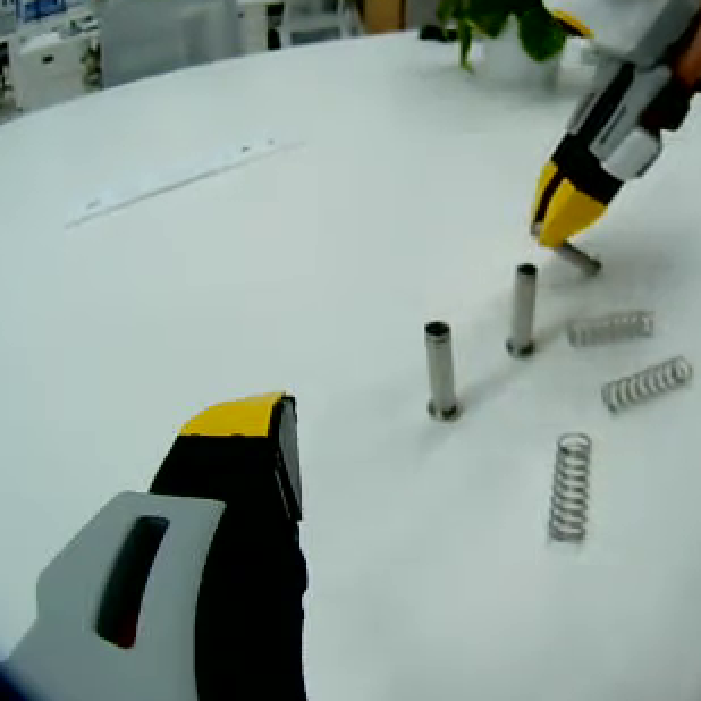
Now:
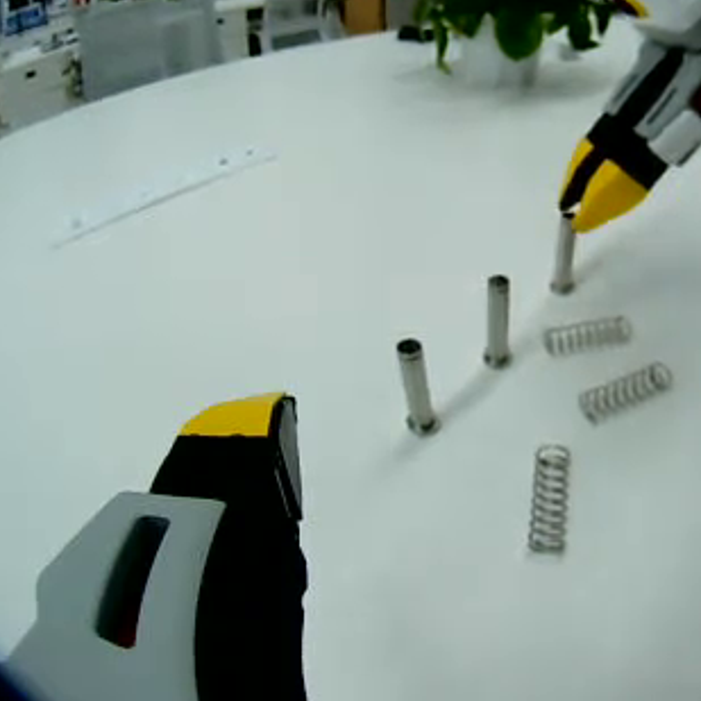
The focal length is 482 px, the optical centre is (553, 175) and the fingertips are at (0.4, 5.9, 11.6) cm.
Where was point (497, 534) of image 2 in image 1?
[517, 524]
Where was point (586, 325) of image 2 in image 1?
[610, 318]
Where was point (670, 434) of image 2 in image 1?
[691, 427]
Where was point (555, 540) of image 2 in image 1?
[576, 527]
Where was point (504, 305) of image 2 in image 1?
[531, 294]
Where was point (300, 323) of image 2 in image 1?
[318, 310]
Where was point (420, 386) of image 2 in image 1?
[445, 371]
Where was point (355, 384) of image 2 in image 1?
[374, 371]
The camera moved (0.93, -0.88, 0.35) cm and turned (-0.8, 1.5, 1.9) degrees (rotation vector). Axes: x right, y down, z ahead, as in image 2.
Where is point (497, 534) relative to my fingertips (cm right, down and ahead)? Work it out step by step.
Match in image 1: (517, 524)
Lens distortion: too large to triangulate
Estimated depth ≈ 16.6 cm
Right of the camera ≈ -2.4 cm
Down from the camera ≈ 15.6 cm
Offset = (right, down, depth) − fingertips = (-2.4, 15.6, 16.6) − (0.4, 5.9, 11.6) = (-2.8, 9.7, 5.0) cm
If I closed now, would that point be between the fingertips? no
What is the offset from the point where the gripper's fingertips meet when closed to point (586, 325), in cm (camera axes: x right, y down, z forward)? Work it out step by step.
Match in image 1: (610, 318)
Lens distortion: too large to triangulate
Estimated depth ≈ 29.1 cm
Right of the camera ≈ 2.1 cm
Down from the camera ≈ 9.4 cm
Offset = (right, down, depth) − fingertips = (2.1, 9.4, 29.1) − (0.4, 5.9, 11.6) = (1.7, 3.5, 17.5) cm
If I closed now, would that point be between the fingertips? no
